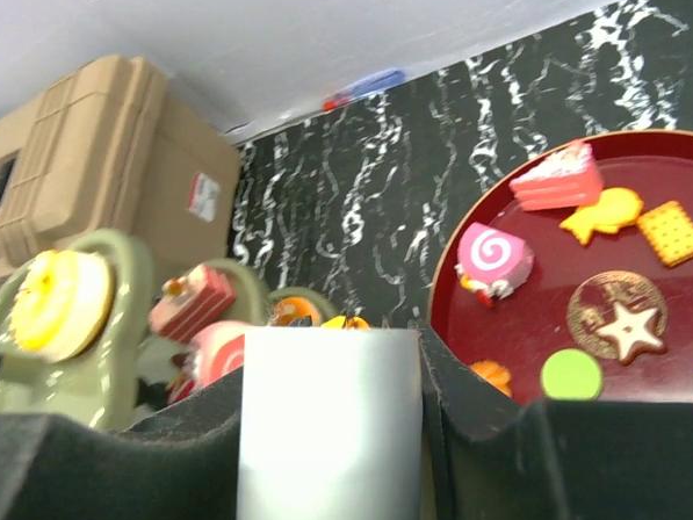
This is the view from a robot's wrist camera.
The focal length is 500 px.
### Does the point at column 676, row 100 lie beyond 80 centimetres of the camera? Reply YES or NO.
NO

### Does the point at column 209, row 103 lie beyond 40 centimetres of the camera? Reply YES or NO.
YES

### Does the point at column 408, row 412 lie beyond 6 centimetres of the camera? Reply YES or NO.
YES

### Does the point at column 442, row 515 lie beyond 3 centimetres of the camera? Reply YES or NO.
YES

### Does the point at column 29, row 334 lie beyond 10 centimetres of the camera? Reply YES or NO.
YES

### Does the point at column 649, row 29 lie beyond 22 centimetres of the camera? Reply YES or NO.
YES

